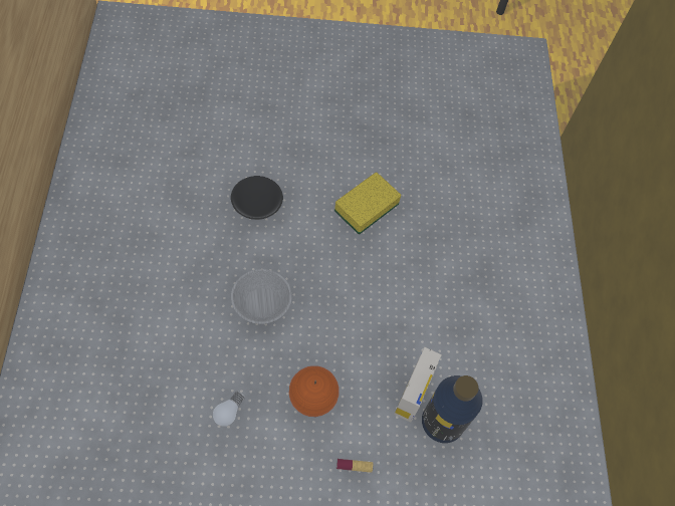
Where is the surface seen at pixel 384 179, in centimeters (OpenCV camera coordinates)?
(7.8, -12.3, 126.5)

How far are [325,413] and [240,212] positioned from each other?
1.189 ft

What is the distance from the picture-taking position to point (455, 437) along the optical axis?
3.486 feet

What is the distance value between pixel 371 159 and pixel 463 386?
0.496 metres

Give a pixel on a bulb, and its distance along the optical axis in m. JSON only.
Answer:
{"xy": [228, 410], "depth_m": 1.052}

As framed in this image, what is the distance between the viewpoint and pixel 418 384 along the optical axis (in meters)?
1.044

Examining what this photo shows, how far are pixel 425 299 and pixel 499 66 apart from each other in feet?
1.740

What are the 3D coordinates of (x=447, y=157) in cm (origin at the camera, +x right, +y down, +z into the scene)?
(19.4, -16.9, 133.4)

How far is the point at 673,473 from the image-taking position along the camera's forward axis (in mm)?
1164

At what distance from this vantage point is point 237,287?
115.5 centimetres

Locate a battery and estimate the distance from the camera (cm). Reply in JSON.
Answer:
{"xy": [355, 465], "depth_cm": 104.5}

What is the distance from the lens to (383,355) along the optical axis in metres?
1.142

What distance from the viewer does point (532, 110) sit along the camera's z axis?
55.19 inches

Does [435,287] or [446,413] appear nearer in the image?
[446,413]

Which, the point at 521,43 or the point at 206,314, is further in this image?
the point at 521,43

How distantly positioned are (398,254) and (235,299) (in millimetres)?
275

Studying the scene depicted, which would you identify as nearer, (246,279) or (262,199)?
(246,279)

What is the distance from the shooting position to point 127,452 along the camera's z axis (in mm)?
1044

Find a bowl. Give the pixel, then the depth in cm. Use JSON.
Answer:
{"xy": [261, 296], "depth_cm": 117.0}

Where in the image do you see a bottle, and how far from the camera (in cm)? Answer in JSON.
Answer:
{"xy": [452, 409], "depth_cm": 98.5}

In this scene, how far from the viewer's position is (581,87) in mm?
2515
